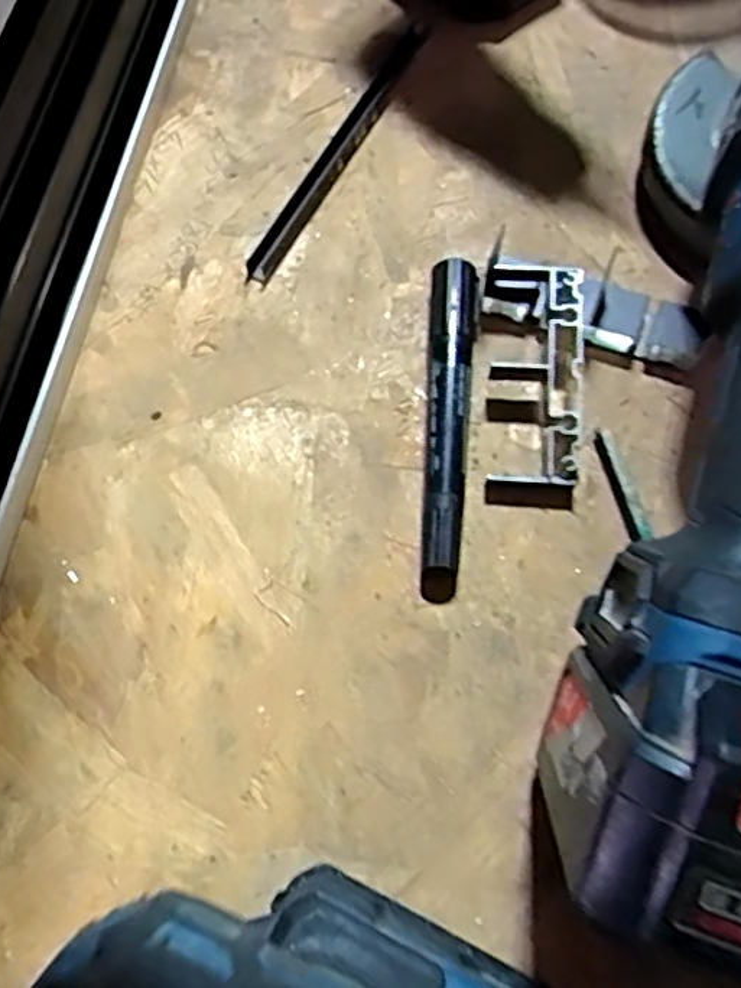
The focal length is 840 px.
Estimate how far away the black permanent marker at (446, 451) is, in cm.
34.0
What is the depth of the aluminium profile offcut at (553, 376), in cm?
34.0
